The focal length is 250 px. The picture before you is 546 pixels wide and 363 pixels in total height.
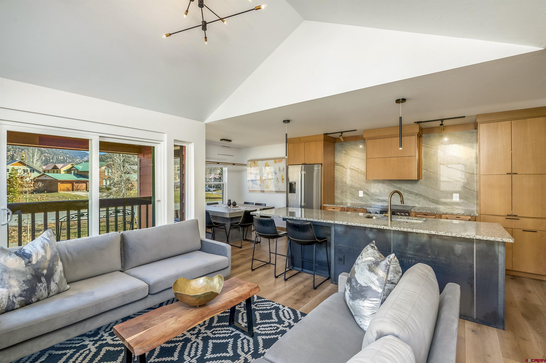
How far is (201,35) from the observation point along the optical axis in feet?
9.23

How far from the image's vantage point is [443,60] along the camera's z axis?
227 centimetres

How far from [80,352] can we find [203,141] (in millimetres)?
3251

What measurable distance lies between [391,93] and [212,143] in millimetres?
5012

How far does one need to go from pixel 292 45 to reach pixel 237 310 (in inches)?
125

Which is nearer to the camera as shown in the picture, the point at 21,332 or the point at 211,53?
the point at 21,332

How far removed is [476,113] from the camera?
3779mm

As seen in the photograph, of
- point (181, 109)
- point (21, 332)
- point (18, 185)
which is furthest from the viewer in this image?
point (181, 109)

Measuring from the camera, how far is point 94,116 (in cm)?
311

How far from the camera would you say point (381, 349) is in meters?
0.82

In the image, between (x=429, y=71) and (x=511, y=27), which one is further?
(x=429, y=71)

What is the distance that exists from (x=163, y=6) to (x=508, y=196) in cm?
502

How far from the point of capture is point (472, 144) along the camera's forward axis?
4.38 metres

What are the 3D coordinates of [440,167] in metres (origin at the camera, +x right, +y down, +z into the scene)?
(3.13, -0.27, 4.66)

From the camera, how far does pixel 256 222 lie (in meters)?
3.69

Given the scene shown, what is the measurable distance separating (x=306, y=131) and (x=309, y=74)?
2.14 metres

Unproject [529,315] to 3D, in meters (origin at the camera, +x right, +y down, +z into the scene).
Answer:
(2.58, 1.35, 2.51)

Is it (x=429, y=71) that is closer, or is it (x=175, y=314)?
(x=175, y=314)

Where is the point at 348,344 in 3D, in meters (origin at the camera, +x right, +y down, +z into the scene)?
(0.42, 0.91, 1.39)

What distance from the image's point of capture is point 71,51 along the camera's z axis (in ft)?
8.21

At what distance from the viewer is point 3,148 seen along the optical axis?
2.56m

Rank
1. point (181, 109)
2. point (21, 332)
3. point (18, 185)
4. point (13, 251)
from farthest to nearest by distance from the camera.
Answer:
point (181, 109)
point (18, 185)
point (13, 251)
point (21, 332)

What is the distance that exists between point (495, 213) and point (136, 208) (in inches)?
210
